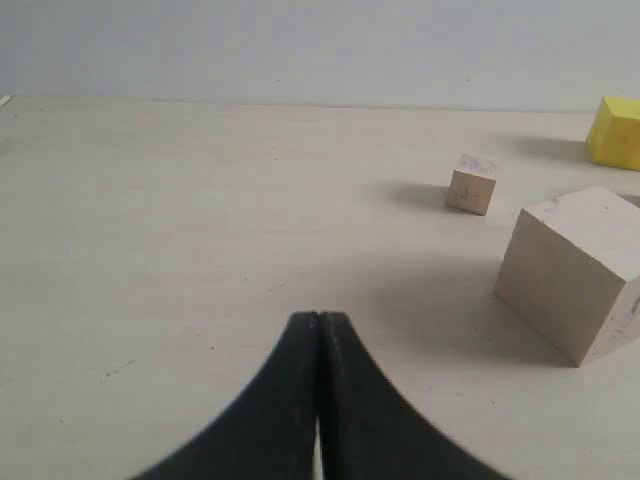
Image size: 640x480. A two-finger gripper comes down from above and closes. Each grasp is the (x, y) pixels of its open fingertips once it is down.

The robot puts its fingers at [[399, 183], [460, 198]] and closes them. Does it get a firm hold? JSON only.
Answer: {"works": false, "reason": "finger_hits_object"}

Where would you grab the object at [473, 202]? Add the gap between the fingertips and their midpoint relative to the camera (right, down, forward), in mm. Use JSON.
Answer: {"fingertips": [[441, 184], [503, 201]], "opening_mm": 60, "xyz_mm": [151, -24, 485]}

